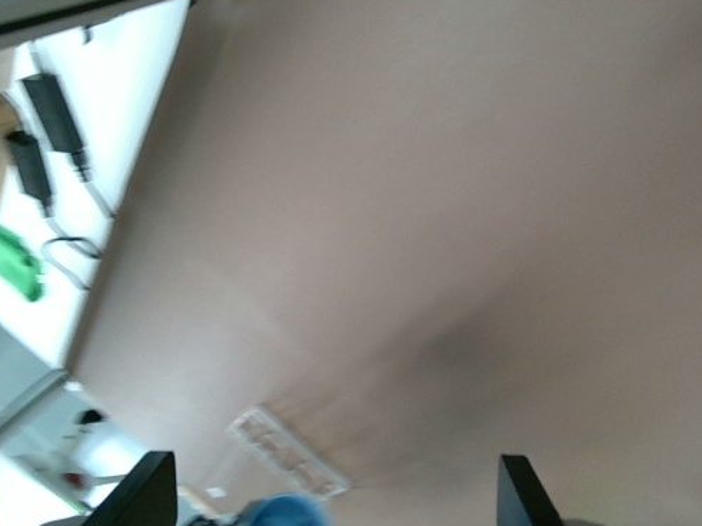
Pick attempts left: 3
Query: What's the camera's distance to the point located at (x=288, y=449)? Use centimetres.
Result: 106.3
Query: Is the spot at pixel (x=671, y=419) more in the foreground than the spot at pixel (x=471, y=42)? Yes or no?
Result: No
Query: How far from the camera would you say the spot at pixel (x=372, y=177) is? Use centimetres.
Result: 61.7
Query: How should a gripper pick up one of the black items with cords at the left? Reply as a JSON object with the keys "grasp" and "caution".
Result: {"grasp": "close on the sides of the solid black body", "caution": "avoid pulling on or snagging the cord"}
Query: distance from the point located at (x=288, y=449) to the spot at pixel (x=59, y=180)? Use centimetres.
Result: 62.0
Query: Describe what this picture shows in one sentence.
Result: A tilted view takes in a large, plain beige-brown surface, with black adapters on cables and a green object on a bright white area at the left, and a pale slotted strip and something blue near the bottom.
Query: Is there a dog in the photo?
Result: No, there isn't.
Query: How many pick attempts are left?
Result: There are 3 pick attempts left.
